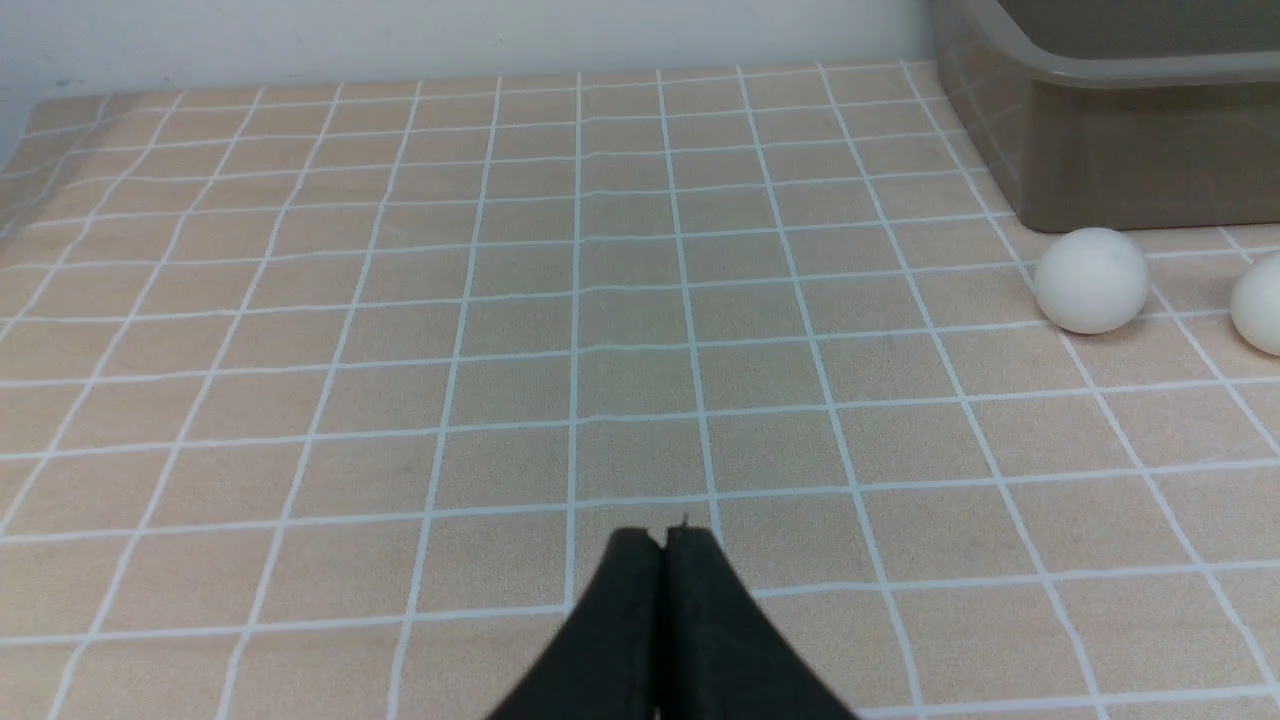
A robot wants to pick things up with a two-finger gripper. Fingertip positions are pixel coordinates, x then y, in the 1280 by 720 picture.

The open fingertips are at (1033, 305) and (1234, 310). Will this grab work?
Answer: No

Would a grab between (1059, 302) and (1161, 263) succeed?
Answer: No

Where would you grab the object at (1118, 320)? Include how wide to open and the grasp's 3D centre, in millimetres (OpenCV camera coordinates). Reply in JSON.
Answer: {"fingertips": [[985, 311], [1186, 315]], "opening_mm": 74, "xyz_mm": [169, -22, 347]}

